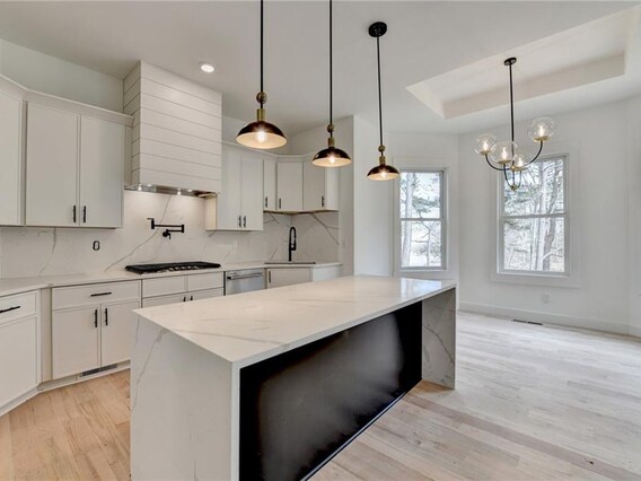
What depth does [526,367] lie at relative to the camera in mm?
2994

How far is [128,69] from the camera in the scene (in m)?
3.08

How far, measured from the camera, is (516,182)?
476cm

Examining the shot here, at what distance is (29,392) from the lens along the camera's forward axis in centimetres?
236

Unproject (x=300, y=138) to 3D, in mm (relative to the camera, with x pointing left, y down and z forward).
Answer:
(313, -1605, 4914)

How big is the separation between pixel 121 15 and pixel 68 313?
236cm

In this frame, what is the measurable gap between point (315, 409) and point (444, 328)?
1.47 meters

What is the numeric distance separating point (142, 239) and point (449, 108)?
4.38m

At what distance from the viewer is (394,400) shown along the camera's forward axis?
240cm

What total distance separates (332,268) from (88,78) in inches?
133

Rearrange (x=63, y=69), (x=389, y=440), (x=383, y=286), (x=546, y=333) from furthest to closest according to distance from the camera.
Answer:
(x=546, y=333)
(x=63, y=69)
(x=383, y=286)
(x=389, y=440)

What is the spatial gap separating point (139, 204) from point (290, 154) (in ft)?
8.07

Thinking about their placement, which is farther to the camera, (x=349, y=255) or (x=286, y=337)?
(x=349, y=255)

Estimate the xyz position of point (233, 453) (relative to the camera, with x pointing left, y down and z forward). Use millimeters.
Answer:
(276, 670, 981)

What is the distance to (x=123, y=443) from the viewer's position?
1.87 metres

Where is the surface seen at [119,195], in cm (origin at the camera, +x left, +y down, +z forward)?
(196, -43, 301)

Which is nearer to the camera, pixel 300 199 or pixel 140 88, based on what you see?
pixel 140 88

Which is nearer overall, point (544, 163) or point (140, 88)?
point (140, 88)

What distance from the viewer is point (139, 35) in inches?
101

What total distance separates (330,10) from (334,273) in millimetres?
2943

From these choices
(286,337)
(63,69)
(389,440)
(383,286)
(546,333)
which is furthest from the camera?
(546,333)

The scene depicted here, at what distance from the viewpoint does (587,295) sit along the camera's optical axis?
4.21 m

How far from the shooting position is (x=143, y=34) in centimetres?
256
